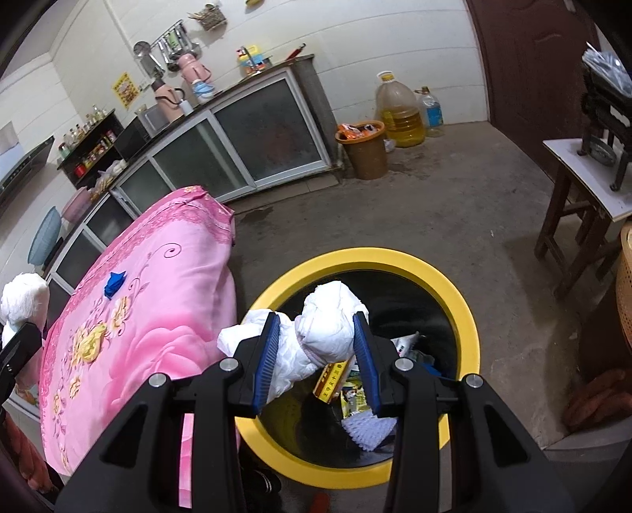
Q: At which pixel can you see a crumpled white paper wad, and how far away, in centimeters? (Use "None" if it's out of view.)
A: (328, 328), 11.2 centimetres
Q: Which lies at a shorter distance from the camera: pixel (472, 342) or pixel (110, 283)? Tell me briefly.
A: The nearer one is pixel (472, 342).
Q: Looking at this photo, what's the depth of pixel (480, 385)? Tell me briefly.
A: It's roughly 6.0 centimetres from the lens.
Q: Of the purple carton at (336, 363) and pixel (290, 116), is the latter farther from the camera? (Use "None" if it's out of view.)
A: None
